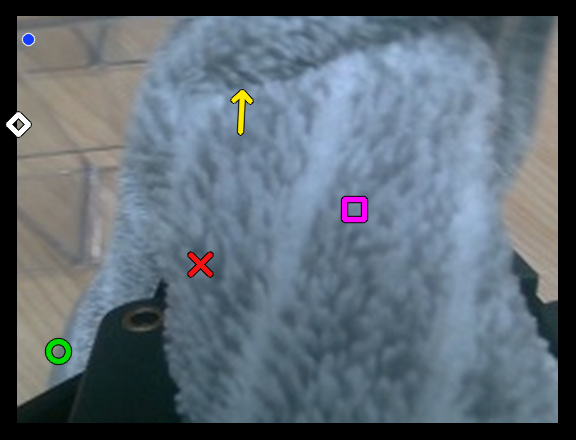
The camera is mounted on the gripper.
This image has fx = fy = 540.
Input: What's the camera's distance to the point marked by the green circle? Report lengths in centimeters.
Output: Around 18.9 centimeters.
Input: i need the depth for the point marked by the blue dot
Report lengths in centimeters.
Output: Around 25.1 centimeters.
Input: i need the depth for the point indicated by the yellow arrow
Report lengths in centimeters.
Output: Around 7.2 centimeters.
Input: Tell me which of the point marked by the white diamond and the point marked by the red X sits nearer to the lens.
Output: The point marked by the red X.
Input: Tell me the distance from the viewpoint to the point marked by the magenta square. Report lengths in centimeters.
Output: Around 6.4 centimeters.
